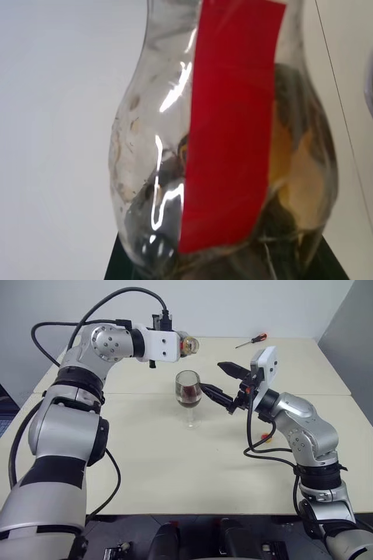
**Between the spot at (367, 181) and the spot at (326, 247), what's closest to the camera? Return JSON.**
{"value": "spot at (326, 247)"}

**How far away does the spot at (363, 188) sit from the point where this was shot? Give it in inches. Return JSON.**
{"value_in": 9.5}

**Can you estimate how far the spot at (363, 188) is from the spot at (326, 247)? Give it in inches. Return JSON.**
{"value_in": 9.0}

